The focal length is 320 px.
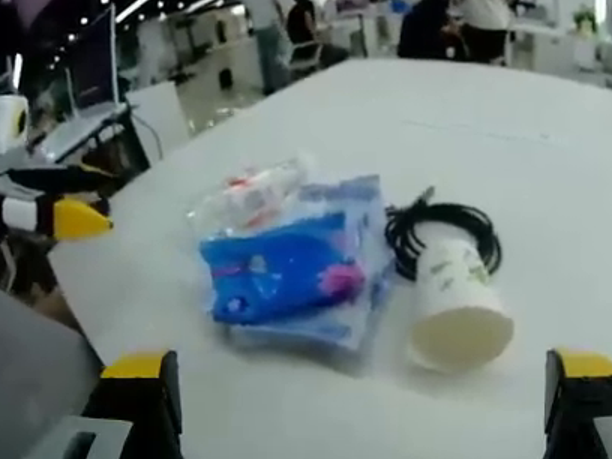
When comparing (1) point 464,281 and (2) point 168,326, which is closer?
(1) point 464,281

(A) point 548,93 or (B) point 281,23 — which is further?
(B) point 281,23

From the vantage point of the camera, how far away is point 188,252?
36.7 cm

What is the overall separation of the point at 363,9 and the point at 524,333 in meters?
3.687

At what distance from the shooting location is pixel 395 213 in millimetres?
323

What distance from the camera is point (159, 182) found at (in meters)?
0.552

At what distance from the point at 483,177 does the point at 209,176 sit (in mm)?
423

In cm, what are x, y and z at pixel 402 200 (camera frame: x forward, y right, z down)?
(35.7, 11.2, -3.4)

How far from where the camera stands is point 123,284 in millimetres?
347

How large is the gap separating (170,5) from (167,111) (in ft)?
12.117

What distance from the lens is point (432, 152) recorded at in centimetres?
43.1

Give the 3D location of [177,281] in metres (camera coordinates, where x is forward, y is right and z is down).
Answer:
(0.330, -0.144, 0.057)

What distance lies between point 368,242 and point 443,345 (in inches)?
5.62

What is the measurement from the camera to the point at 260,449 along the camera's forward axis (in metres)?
0.179

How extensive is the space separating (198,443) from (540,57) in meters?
3.194

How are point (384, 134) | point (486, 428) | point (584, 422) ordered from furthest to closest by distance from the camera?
point (384, 134), point (486, 428), point (584, 422)

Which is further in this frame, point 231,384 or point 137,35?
point 137,35

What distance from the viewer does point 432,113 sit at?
54.8 cm

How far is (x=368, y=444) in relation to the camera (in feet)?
0.551

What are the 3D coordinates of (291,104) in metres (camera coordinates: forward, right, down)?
(0.754, -0.043, -0.312)

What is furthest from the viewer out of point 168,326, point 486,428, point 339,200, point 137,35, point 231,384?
point 137,35

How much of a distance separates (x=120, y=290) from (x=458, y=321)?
0.363m

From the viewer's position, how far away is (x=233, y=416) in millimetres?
203
